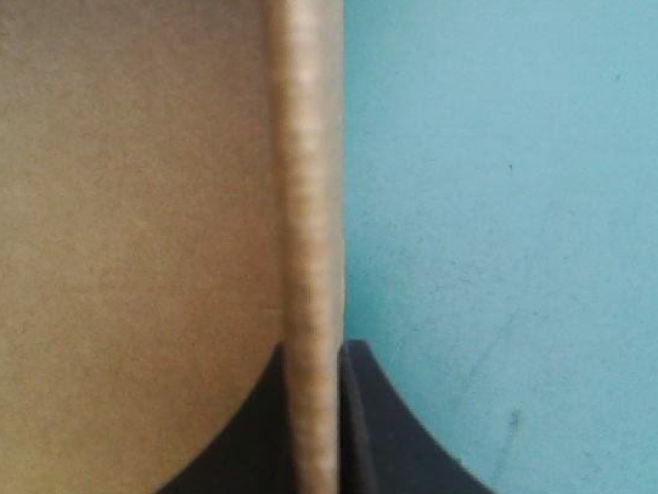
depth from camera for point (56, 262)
Roughly 147 millimetres.

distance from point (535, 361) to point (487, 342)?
~27 millimetres

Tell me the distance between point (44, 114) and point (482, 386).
I'd say 273 millimetres.

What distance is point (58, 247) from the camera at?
I'd say 146 millimetres.

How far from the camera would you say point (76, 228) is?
It's 145 millimetres away.

